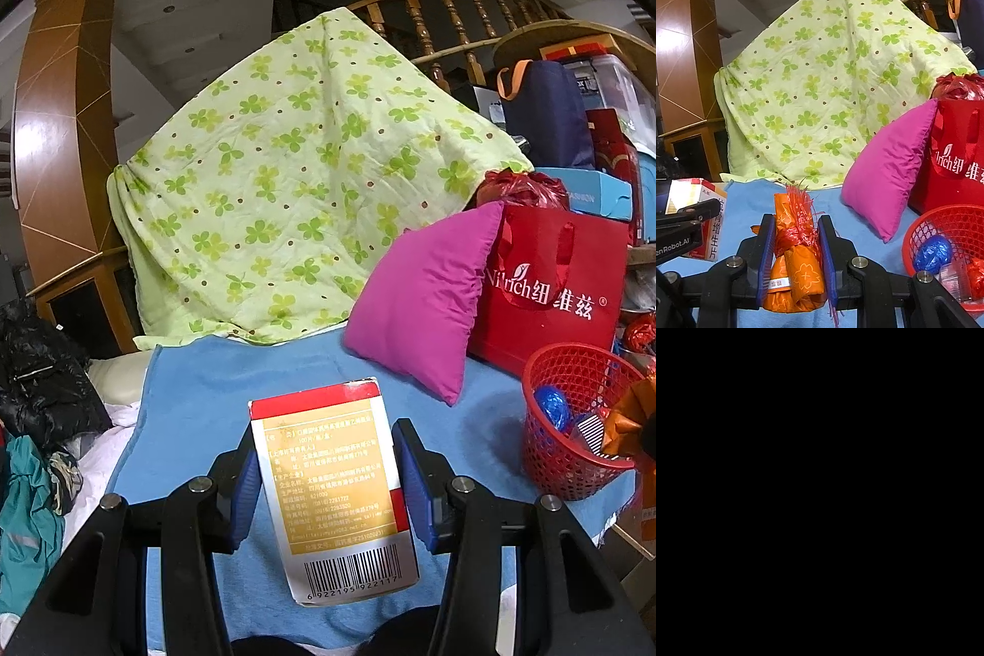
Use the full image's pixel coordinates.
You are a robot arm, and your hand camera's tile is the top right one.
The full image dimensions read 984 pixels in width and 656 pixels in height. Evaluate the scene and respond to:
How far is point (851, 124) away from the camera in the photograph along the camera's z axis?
3.961 feet

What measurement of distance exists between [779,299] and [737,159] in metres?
1.347

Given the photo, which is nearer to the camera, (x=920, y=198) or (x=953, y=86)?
(x=953, y=86)

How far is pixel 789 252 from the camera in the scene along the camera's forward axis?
0.110m

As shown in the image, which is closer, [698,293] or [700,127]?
[698,293]

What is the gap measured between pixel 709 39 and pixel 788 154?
103.4 centimetres

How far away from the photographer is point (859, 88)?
1.044 m

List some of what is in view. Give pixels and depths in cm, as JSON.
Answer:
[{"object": "orange packet", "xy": [796, 270], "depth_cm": 9.9}]

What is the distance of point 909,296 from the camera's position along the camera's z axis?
6.7 centimetres

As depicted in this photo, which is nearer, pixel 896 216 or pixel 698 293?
pixel 698 293

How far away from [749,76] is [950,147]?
48.36 inches

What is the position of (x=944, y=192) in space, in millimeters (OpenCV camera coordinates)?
(317, 71, 483)

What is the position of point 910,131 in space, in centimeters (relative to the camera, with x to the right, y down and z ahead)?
(24.3, -8.5, 54.3)

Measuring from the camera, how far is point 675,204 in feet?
0.602

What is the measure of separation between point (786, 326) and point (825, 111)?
1107 millimetres

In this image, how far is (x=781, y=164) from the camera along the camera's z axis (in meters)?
1.162

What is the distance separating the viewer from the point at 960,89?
481mm

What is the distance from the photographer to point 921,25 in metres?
0.777
